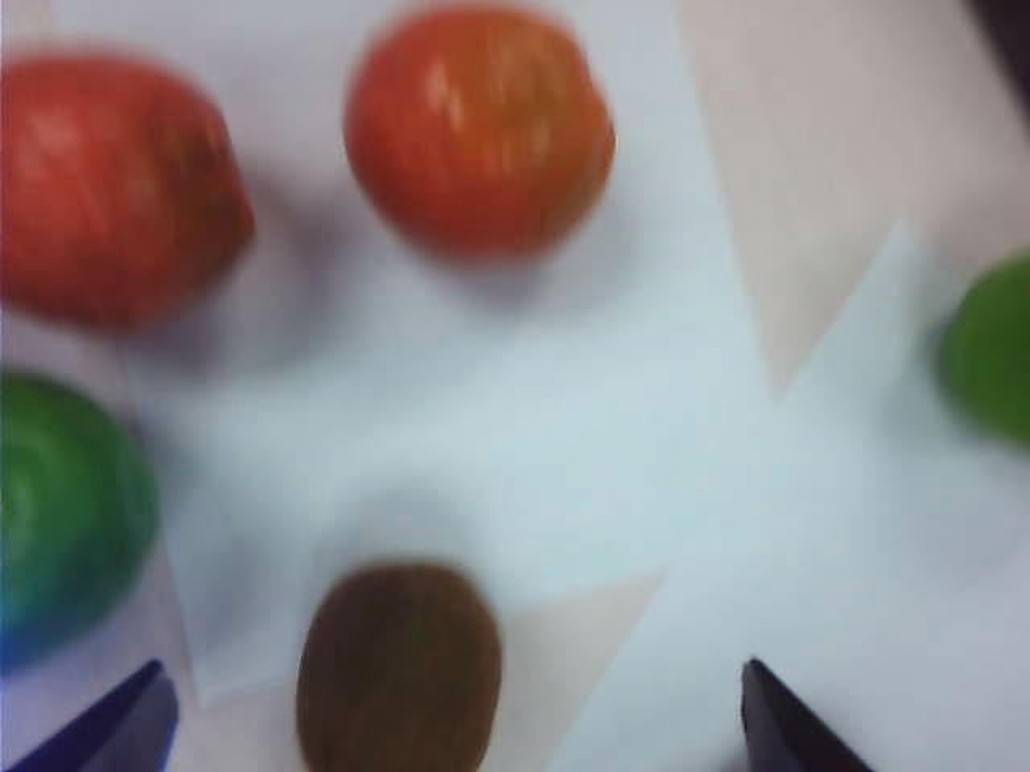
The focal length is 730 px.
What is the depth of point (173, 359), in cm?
23.3
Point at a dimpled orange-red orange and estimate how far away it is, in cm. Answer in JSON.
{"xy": [480, 135], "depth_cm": 18.7}
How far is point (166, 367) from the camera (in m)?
0.232
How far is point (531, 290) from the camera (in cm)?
25.7
